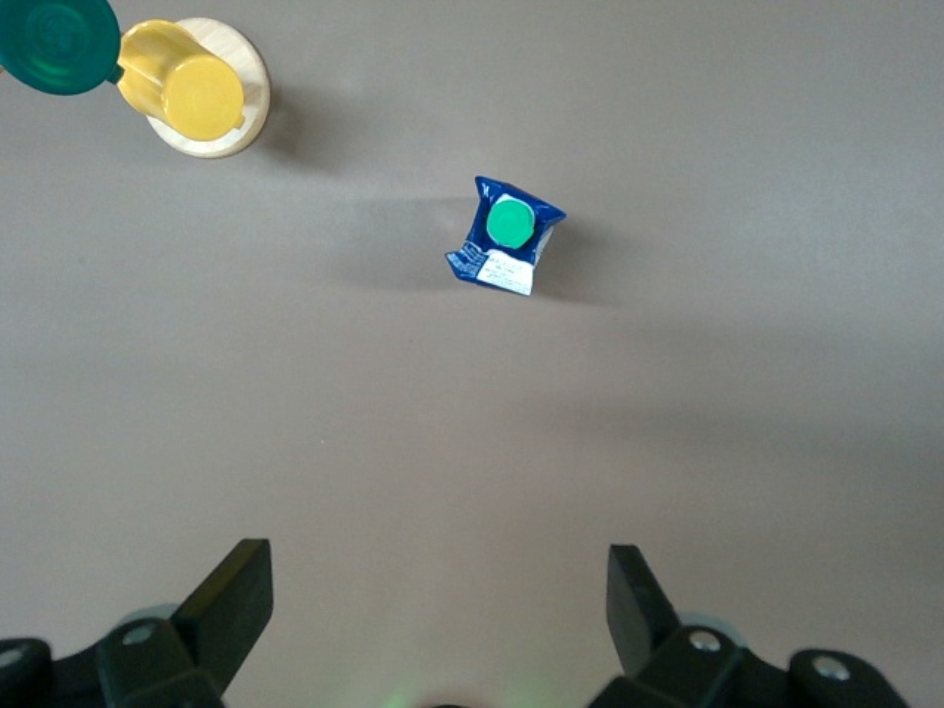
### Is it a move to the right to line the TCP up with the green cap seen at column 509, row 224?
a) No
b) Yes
b)

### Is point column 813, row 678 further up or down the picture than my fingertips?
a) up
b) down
b)

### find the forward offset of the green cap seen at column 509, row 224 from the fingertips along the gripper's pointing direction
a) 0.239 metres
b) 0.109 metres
a)

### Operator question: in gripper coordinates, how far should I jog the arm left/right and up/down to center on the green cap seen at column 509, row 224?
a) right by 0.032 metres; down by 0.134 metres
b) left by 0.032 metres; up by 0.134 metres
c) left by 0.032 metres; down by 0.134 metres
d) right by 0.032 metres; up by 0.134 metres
d)

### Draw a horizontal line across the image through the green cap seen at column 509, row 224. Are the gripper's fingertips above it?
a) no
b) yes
a)

